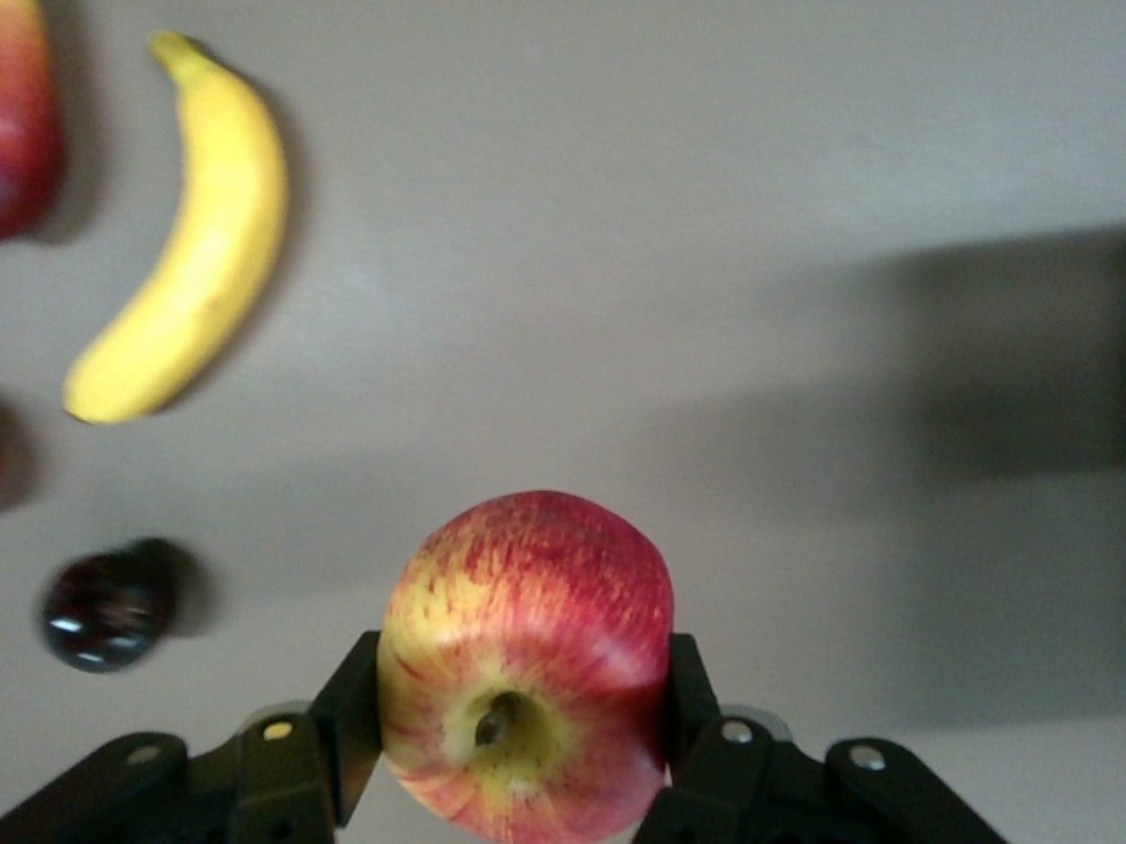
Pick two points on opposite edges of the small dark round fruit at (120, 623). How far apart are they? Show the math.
True size ≈ 5.7 cm
Edges: (99, 554), (133, 663)
Size in pixels = √((133 − 99)² + (663 − 554)²) = 114 px
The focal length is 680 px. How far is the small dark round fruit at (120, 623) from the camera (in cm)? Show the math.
Depth = focal length × true size ÷ size in pixels = 680 × 5.7 ÷ 114 = 34.0 cm
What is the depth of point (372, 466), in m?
0.36
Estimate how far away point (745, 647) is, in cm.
36.9
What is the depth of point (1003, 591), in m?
0.36
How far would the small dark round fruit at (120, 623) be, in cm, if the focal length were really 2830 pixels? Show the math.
Depth = focal length × true size ÷ size in pixels = 2830 × 5.7 ÷ 114 = 141.5 cm
